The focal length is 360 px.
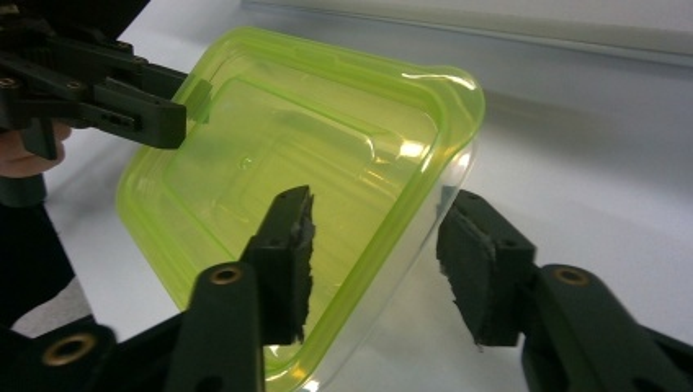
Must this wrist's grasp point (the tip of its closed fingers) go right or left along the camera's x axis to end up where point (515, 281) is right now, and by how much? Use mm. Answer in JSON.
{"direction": "right", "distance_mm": 25}

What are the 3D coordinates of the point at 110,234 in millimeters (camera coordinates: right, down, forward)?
(-169, 28, 254)

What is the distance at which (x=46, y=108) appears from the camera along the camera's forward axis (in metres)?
0.153

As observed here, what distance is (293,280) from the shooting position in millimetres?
74

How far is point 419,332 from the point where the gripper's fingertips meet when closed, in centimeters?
5.3

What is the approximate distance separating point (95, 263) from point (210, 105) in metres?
0.153

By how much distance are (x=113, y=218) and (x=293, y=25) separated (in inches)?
7.63

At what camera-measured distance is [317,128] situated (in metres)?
0.170

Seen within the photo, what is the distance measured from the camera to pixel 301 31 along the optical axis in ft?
0.817

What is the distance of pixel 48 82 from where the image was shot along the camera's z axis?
0.153 meters

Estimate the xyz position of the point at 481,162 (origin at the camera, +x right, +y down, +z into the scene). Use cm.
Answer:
(5.7, -1.4, 15.0)

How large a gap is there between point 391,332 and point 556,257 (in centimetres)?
6.6

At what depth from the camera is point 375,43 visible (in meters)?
0.209

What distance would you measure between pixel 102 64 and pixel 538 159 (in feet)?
0.740

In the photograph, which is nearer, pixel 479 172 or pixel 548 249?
pixel 548 249

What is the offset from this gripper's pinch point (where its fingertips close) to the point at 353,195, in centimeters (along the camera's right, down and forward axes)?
(-0.5, -0.7, 4.2)

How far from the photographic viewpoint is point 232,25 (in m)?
0.300

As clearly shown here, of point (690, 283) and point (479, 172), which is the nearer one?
point (690, 283)

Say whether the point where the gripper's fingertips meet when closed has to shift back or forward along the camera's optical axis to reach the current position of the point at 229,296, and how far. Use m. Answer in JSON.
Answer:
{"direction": "back", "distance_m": 0.049}

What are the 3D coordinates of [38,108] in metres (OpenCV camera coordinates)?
(-0.132, -0.037, 0.152)

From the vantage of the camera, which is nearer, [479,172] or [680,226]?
[680,226]

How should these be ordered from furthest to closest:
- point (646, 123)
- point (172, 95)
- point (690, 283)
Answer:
point (172, 95) → point (646, 123) → point (690, 283)

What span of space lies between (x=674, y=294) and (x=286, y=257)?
116 mm

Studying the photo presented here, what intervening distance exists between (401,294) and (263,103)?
0.115 metres

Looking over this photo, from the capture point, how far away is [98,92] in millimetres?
160

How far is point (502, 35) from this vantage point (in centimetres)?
16.6

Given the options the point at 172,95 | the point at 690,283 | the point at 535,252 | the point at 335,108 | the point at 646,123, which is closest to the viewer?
the point at 535,252
